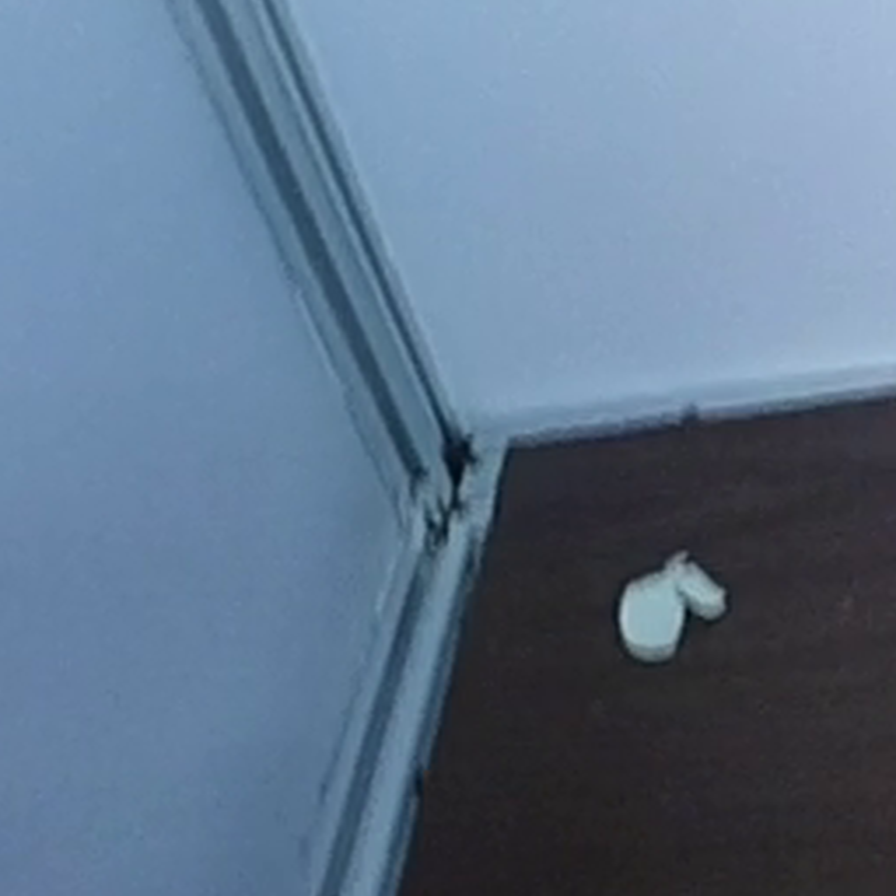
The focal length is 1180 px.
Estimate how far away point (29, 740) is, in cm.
27.4
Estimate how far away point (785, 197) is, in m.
0.434
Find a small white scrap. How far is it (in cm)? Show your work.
Pixel: (680, 589)
Endpoints: (623, 640), (705, 575)
Size in pixels = √((705 − 623)² + (640 − 575)²) = 105 px
Physical size ≈ 3.5 cm
Depth = focal length × physical size / size in pixels = 1180 × 3.5 / 105 = 39.3 cm
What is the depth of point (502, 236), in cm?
46.1
